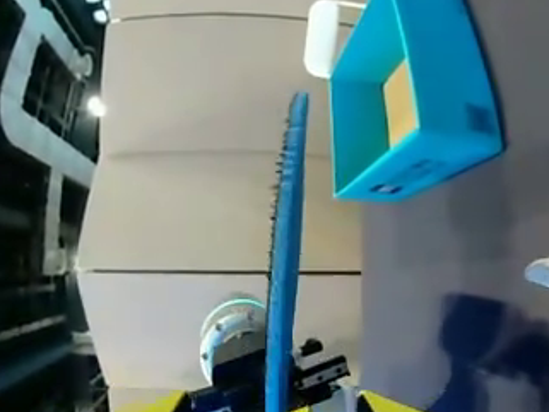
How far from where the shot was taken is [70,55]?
4.985 meters

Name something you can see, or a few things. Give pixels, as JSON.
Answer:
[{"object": "insole", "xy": [286, 270]}]

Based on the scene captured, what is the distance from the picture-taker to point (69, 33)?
473.2cm

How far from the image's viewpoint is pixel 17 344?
14.241 feet

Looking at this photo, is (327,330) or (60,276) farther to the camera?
(60,276)

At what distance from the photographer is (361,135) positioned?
31.00 inches

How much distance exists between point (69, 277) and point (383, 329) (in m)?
6.472

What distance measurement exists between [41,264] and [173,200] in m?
4.838

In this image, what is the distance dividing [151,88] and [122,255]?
91.2 cm

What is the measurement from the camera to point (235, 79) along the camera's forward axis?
186.3 centimetres

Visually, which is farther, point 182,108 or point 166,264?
point 182,108

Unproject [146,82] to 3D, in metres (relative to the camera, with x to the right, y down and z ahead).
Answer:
(-0.693, -0.696, 1.818)

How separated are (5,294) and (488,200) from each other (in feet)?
19.382

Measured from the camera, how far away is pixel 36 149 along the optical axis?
4.650m

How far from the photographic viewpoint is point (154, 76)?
1.818 metres

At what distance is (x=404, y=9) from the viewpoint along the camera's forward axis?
1.447ft

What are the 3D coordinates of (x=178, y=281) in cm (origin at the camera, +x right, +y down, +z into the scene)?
(-44.8, 34.2, 161.1)

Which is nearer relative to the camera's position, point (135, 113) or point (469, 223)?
point (469, 223)
